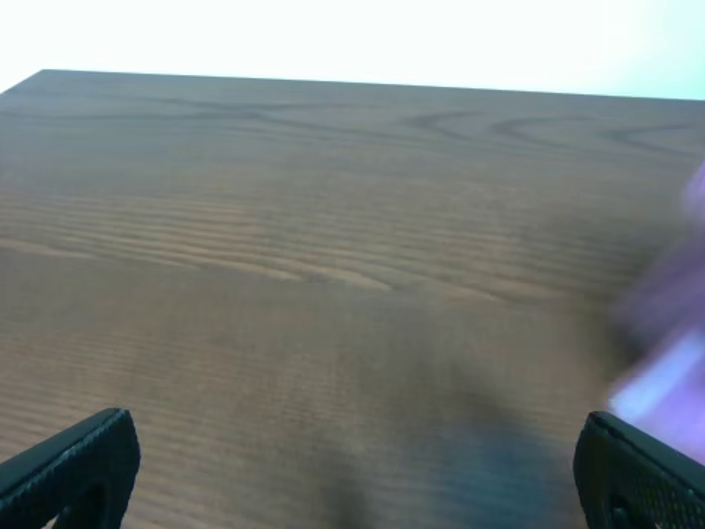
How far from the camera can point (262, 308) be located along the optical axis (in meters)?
0.31

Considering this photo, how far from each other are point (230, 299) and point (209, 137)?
0.24m

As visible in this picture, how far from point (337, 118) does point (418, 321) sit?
0.970ft

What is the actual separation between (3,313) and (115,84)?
0.40m

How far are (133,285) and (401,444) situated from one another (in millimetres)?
212

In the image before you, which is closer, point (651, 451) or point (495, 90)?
point (651, 451)

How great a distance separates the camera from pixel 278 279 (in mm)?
332

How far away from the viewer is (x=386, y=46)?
578 millimetres

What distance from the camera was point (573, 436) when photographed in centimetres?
24.2

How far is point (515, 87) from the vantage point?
1.907 feet

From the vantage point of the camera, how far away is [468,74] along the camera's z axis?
58.2 centimetres

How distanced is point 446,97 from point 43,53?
0.57m

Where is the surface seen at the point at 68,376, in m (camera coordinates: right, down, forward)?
(-0.165, 0.065, 0.276)

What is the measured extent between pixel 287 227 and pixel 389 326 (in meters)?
0.13

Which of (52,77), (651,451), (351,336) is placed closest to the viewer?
(651,451)

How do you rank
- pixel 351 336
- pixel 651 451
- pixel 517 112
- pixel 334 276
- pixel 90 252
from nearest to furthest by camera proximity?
pixel 651 451 → pixel 351 336 → pixel 334 276 → pixel 90 252 → pixel 517 112

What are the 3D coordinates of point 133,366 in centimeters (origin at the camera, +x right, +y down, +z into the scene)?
(-12.9, 6.0, 28.0)

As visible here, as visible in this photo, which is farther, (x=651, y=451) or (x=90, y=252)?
(x=90, y=252)

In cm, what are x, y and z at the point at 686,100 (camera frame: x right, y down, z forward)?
(37.6, -18.4, 53.3)

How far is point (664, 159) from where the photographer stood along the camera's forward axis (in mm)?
440

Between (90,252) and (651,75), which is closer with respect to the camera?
(90,252)

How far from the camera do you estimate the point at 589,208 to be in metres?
0.39

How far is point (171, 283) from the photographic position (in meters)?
0.33
